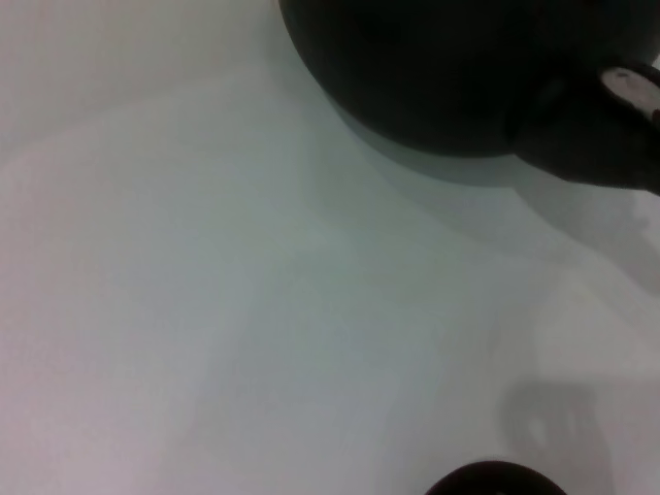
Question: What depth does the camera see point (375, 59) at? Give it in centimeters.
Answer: 18.0 cm.

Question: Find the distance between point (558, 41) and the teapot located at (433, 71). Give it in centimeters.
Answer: 3.2 cm.

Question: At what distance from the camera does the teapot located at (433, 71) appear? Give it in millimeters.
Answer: 173 mm.

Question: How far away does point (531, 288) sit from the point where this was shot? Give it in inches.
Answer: 8.4 in.

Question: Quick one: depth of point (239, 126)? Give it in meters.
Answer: 0.225 m.

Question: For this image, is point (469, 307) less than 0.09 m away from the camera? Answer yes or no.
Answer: No.

